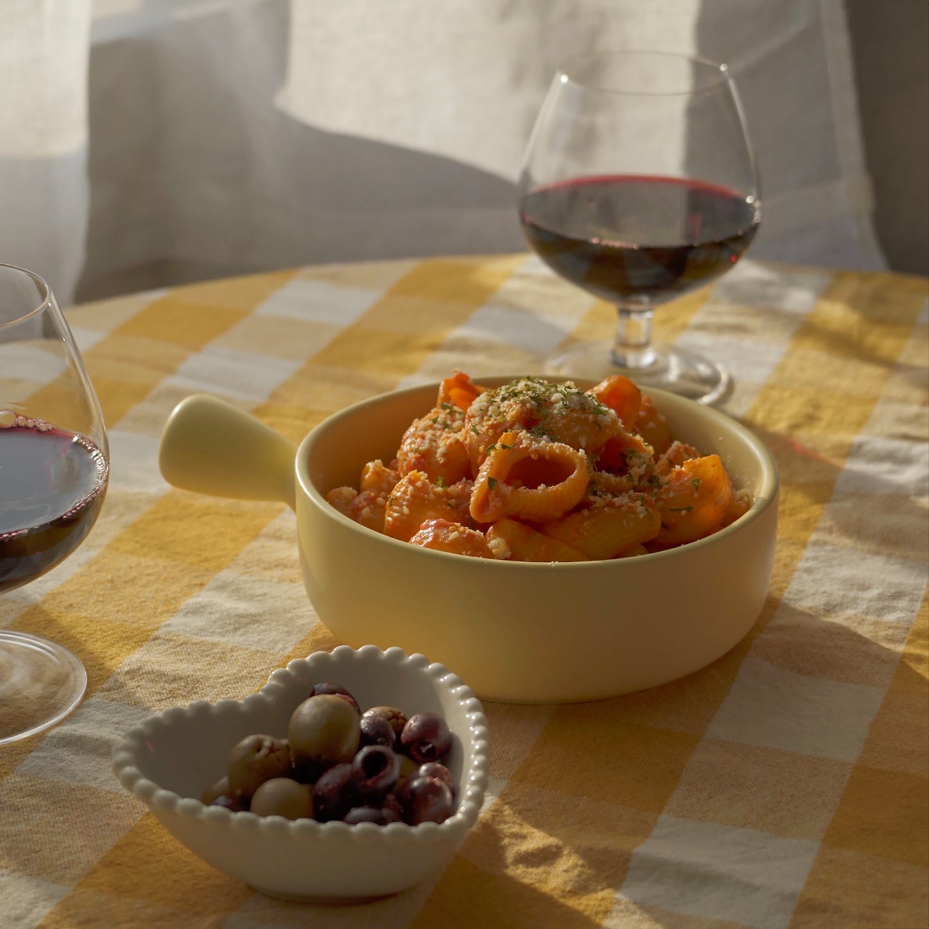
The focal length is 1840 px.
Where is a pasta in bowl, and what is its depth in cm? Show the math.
Position in the image: (499, 594)
Edge pixels: (160, 463), (764, 594)
Span in the image = sqrt((764 - 160)^2 + (594 - 463)^2) = 618 px
Physical span ≈ 18.7 cm
Distance = focal length * physical span / span in the image = 1840 * 18.7 / 618 = 55.7 cm
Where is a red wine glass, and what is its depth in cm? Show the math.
Position in the image: (641, 202)
Edge pixels: (638, 52), (647, 386)
Span in the image = sqrt((647 - 638)^2 + (386 - 52)^2) = 334 px
Physical span ≈ 14.6 cm
Distance = focal length * physical span / span in the image = 1840 * 14.6 / 334 = 80.4 cm
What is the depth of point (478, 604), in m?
0.538
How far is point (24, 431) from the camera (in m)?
0.547
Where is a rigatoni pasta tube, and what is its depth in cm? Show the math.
Position in the image: (528, 479)
Edge pixels: (471, 494), (586, 467)
Span in the image = sqrt((586 - 471)^2 + (494 - 467)^2) = 118 px
Physical span ≈ 3.6 cm
Distance = focal length * physical span / span in the image = 1840 * 3.6 / 118 = 56.1 cm
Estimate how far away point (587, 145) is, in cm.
81.1
